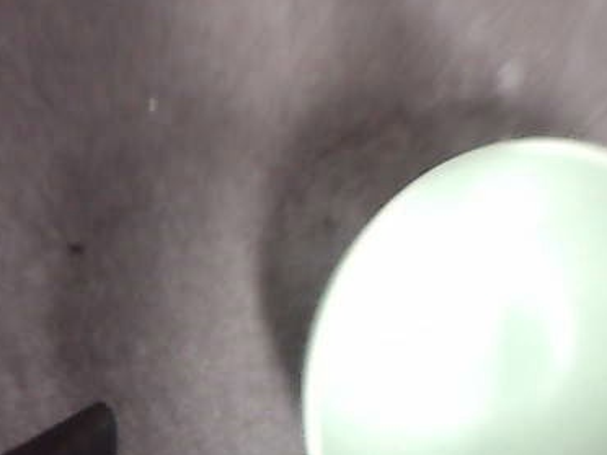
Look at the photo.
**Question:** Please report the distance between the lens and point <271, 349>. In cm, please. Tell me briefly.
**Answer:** Point <271, 349> appears at a camera distance of 23.0cm.

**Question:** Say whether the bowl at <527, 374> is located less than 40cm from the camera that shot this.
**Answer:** yes

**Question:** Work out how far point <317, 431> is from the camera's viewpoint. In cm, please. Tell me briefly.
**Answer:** Measured from the camera, point <317, 431> is 17.6cm away.

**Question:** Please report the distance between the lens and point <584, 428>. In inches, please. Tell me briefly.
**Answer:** The range from the camera to point <584, 428> is 9.4in.

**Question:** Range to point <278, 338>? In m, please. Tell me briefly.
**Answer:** The camera sees point <278, 338> at a depth of 0.230m.

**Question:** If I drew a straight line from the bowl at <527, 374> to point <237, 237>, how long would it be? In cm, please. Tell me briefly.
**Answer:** The vector from the bowl at <527, 374> to point <237, 237> has a length of 10.7cm.

